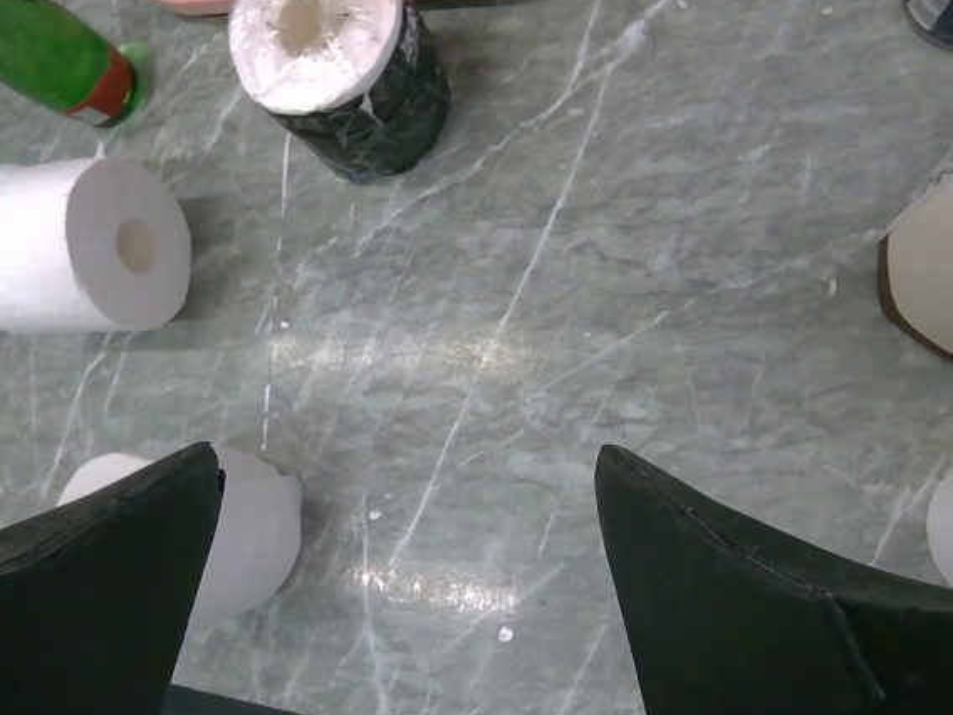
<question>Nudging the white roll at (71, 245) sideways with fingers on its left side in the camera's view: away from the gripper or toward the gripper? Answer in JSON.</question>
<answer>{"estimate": "toward the gripper"}</answer>
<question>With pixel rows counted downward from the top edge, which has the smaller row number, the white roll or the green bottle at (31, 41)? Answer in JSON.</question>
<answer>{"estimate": "the green bottle"}</answer>
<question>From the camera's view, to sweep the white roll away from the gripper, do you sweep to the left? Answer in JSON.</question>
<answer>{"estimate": "yes"}</answer>
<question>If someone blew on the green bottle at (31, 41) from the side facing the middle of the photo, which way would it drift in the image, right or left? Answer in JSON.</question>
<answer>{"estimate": "left"}</answer>
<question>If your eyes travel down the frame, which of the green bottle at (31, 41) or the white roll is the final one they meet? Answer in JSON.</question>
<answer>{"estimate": "the white roll"}</answer>
